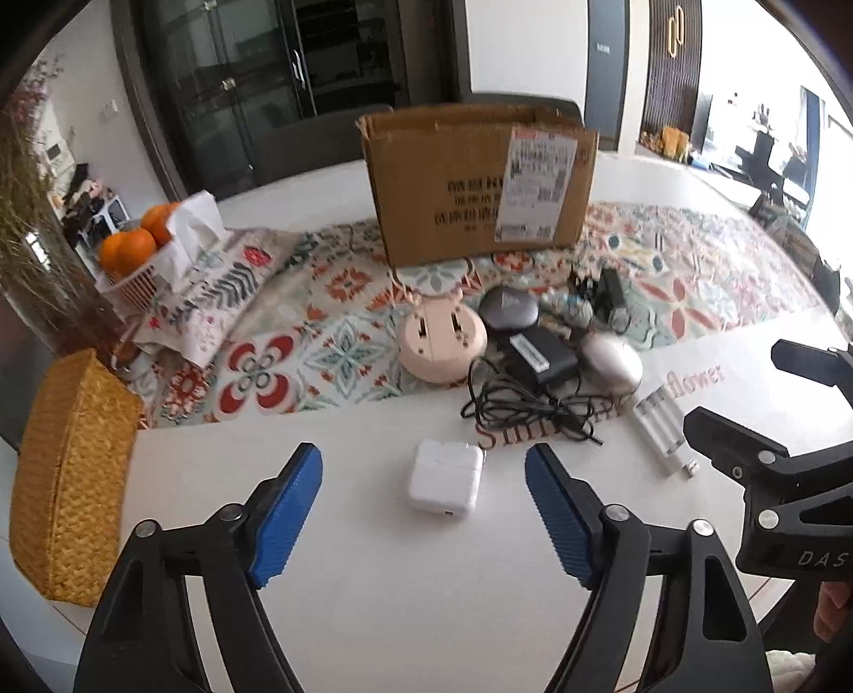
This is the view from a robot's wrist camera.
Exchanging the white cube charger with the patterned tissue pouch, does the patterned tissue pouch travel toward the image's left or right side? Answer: right
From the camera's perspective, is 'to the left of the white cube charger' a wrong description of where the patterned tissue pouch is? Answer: no
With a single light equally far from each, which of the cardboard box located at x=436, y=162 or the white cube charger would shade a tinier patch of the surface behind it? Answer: the white cube charger
